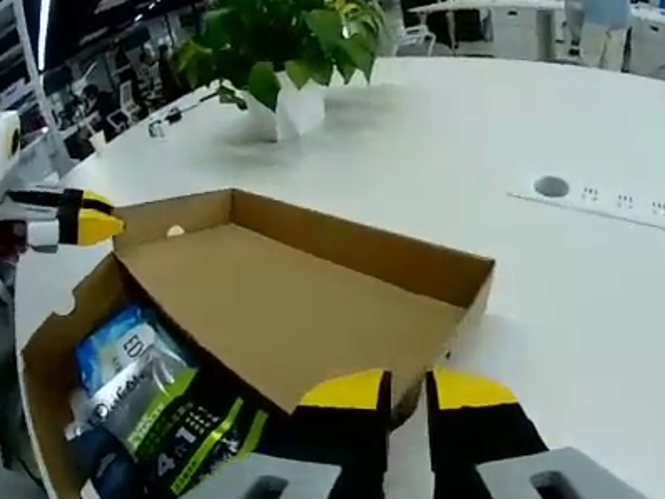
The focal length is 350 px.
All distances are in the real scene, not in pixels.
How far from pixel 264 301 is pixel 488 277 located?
0.499 ft

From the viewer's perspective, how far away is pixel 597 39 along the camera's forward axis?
5.179 ft

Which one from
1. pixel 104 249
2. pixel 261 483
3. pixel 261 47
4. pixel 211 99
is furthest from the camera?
pixel 211 99

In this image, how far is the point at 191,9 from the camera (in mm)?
5022

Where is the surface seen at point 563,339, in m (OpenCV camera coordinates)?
(0.158, 0.069, 0.203)

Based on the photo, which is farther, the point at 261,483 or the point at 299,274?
the point at 299,274

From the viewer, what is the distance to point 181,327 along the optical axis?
0.20 meters

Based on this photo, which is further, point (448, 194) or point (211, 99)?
point (211, 99)

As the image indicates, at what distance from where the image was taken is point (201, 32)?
487 millimetres

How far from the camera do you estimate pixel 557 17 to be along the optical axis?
81.78 inches

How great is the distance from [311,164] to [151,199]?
33.1cm

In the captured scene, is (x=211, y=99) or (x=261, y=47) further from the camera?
(x=211, y=99)

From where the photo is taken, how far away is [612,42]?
151.7 centimetres

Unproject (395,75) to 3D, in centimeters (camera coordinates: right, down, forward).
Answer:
(14.1, -42.5, 77.9)

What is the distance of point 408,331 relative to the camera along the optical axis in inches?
8.46

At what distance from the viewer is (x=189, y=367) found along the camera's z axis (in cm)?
21.7

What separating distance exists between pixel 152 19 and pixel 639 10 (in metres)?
6.96

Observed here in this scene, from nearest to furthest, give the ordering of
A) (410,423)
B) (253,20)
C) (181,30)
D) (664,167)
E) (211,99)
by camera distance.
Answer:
1. (410,423)
2. (664,167)
3. (253,20)
4. (211,99)
5. (181,30)

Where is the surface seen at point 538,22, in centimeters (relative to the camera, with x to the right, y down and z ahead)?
(157.3, -182.6, 202.2)

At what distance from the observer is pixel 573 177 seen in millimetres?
324

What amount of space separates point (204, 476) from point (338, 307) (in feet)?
0.47

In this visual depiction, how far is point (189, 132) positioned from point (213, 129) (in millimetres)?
113

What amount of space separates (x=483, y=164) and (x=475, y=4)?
3098 mm
